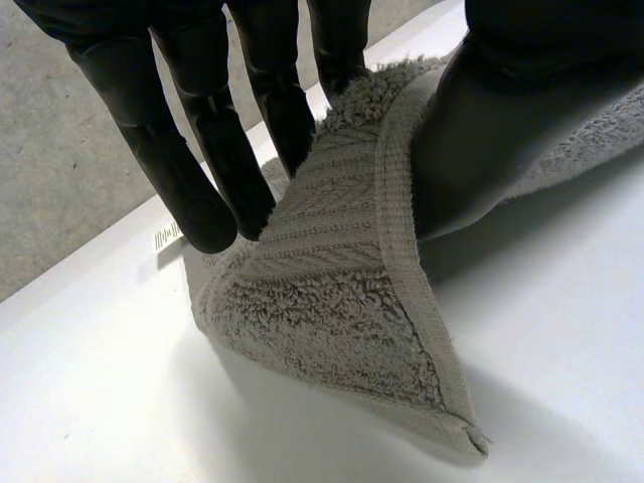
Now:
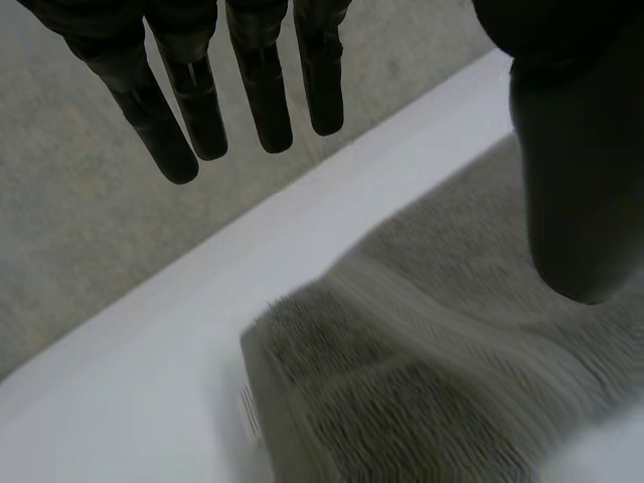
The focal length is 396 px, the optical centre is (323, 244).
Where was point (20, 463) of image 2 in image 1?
out of view
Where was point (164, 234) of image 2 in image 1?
[67, 221]
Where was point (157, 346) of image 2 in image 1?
[55, 316]
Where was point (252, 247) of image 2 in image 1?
[151, 225]
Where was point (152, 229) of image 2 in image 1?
[53, 217]
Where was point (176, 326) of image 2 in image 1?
[75, 298]
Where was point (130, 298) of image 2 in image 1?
[34, 284]
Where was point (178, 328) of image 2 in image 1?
[76, 299]
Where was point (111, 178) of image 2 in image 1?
[2, 168]
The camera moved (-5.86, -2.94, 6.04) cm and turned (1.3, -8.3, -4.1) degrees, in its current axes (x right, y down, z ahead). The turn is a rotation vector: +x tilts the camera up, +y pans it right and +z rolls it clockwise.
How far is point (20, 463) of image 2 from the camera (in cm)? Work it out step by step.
Match in image 1: out of view, so can't triangulate
Depth ≈ 30.0 cm
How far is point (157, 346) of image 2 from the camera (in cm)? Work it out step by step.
Match in image 1: (55, 316)
Lens distortion: small
With the camera's turn undone = (55, 316) rotated by (-1.3, 8.3, 4.1) degrees = (127, 303)
Parallax in y = 303 - 346 = -43 px
Pixels from centre = 303 - 244 = 59 px
Depth = (focal length · move down - pixels from centre · move ahead) / parallax = (396 · (-2.94) - 59 · 6.04) / (-43) = (-1164.24 - 356.36) / (-43) = -1520.6 / (-43) = 35.4 cm
